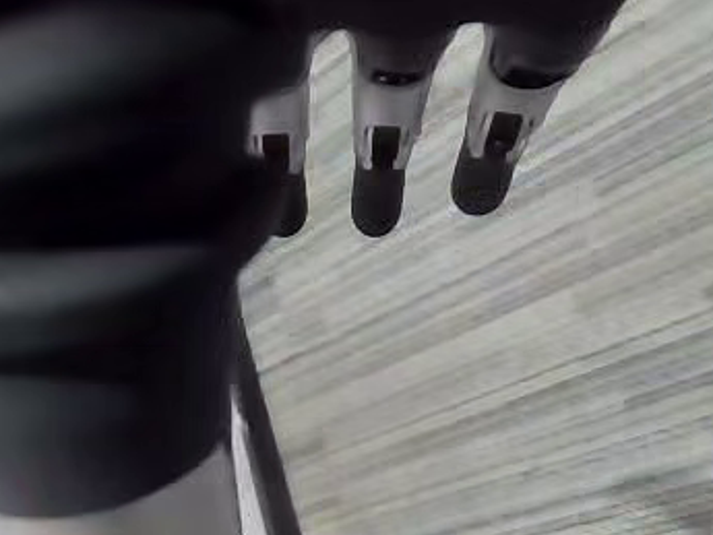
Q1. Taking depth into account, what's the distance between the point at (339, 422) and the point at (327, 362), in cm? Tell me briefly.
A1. The point at (339, 422) and the point at (327, 362) sit about 8.2 cm from each other.

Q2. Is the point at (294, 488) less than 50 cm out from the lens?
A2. No.

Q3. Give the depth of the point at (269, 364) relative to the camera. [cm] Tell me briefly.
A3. Along the camera's viewing axis, the point at (269, 364) is 86.2 cm out.

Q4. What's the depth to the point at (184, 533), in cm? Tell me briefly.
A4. The camera is separated from the point at (184, 533) by 6.3 cm.

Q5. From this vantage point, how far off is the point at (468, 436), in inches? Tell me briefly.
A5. The distance between the lens and the point at (468, 436) is 27.3 in.

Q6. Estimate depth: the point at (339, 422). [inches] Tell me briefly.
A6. Seen from the camera, the point at (339, 422) lies at a depth of 30.7 in.

